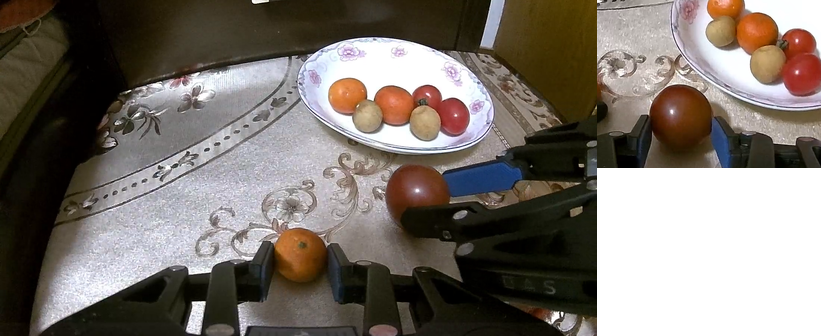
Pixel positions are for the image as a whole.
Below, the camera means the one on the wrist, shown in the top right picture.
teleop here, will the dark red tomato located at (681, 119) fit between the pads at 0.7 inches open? no
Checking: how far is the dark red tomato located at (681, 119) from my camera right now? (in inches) 5 inches
